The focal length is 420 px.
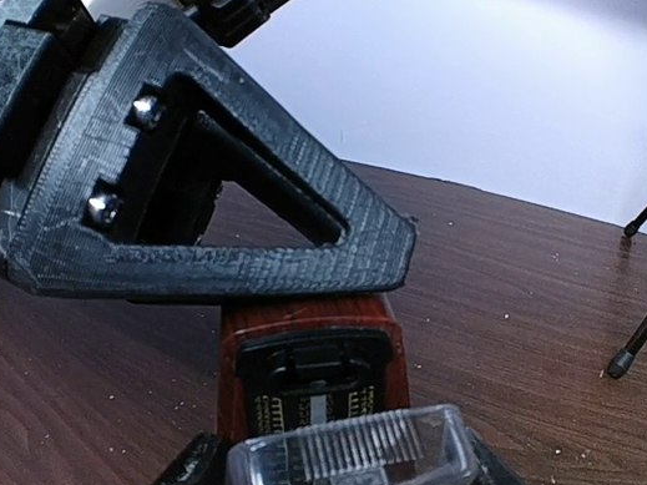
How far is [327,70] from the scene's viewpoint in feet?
2.21

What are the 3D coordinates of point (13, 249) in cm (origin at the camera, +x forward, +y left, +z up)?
(6.2, 5.6, -0.2)

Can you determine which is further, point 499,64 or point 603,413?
point 499,64

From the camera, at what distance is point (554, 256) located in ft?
1.51

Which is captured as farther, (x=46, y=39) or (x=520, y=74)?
(x=520, y=74)

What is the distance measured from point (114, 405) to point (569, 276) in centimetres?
47.0

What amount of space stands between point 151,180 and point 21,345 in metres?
0.36

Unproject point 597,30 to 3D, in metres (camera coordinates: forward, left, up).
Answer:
(0.445, -0.378, 0.288)

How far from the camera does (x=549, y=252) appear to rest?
18.54 inches

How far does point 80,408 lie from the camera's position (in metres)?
0.27

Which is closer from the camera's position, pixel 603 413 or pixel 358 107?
pixel 603 413

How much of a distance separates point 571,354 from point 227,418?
34.5 cm

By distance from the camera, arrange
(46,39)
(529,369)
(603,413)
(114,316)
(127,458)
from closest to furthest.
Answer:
(46,39), (127,458), (603,413), (529,369), (114,316)

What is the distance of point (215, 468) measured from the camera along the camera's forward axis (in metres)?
0.08

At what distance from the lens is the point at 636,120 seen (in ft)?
1.54

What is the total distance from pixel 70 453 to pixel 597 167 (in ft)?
2.29

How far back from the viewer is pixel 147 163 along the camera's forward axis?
7.9 cm

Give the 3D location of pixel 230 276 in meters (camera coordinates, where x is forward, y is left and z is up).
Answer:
(0.079, 0.018, -0.006)

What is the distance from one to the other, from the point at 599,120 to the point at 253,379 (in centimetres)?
61.6

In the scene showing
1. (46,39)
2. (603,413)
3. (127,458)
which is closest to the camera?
(46,39)

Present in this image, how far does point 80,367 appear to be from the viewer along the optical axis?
306 millimetres

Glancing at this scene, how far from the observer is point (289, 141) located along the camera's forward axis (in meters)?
0.08

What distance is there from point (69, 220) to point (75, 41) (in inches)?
1.59
